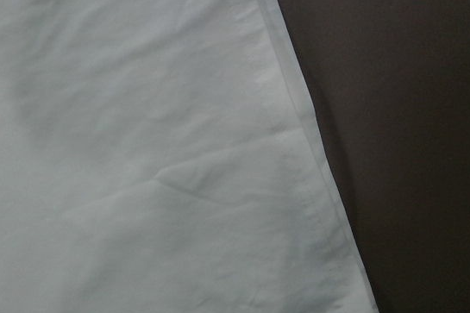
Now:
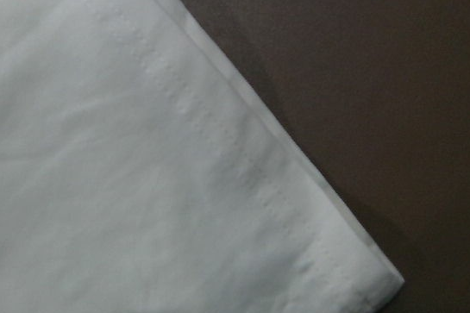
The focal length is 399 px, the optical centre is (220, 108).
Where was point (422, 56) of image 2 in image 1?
[441, 231]
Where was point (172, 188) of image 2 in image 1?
[288, 248]
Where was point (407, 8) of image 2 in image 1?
[443, 204]
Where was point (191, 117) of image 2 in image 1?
[309, 218]
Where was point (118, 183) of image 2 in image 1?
[262, 236]
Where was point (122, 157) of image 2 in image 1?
[268, 224]
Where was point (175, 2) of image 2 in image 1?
[322, 158]
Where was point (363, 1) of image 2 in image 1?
[421, 192]
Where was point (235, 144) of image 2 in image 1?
[327, 239]
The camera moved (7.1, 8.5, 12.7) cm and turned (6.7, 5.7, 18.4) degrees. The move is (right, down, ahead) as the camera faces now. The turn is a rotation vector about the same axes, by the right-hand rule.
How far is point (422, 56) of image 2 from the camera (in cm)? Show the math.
Same point in image 1: (441, 231)
Lens distortion: small
Corrected for the turn = (441, 231) rotated by (-6.7, -5.7, -18.4) degrees = (432, 206)
Shift in y = 206 - 56 = 150 px
Pixels from centre = 206 - 108 = 98 px
Depth = (focal length × move down - pixels from centre × move ahead) / shift = (399 × 8.5 - 98 × 12.7) / 150 = (3391.5 - 1244.6) / 150 = 2146.9 / 150 = 14.3 cm
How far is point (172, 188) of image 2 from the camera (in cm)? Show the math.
Same point in image 1: (288, 248)
Lens distortion: small
Corrected for the turn = (288, 248) rotated by (-6.7, -5.7, -18.4) degrees = (300, 275)
Shift in x = 300 - 172 = 128 px
Pixels from centre = 300 - 220 = 80 px
Depth = (focal length × move right - pixels from centre × move ahead) / shift = (399 × 7.1 - 80 × 12.7) / 128 = (2832.9 - 1016) / 128 = 1816.9 / 128 = 14.2 cm
